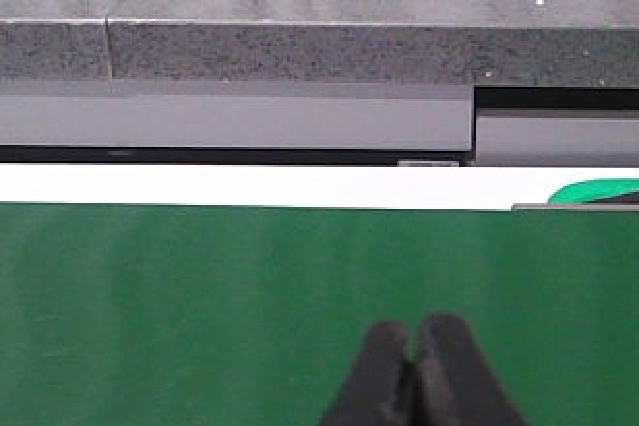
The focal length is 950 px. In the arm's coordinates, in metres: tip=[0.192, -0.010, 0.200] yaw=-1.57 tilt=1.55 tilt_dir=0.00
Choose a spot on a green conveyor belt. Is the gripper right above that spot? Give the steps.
Green conveyor belt: at (244, 322)
Going straight down, the gripper lands: below the image
Gap right in the image ~ -0.066 m
Gap up in the image ~ 0.191 m
Image right, in the arm's axes = (cos(yaw), sin(yaw)) = (cos(-1.57), sin(-1.57)) = (0.001, -1.000)
Image up, in the arm's axes = (-sin(yaw), cos(yaw)) = (1.000, 0.001)
Move = gap right * image right + gap up * image up = -0.066 * (0.001, -1.000) + 0.191 * (1.000, 0.001) = (0.191, 0.066) m
Goal = tip + move = (0.192, -0.010) + (0.191, 0.066) = (0.383, 0.056) m
Distance to move = sqrt(0.191**2 + 0.066**2) = 0.202 m
Lined up (within 0.02 m)? 0.202 >= 0.02, so no
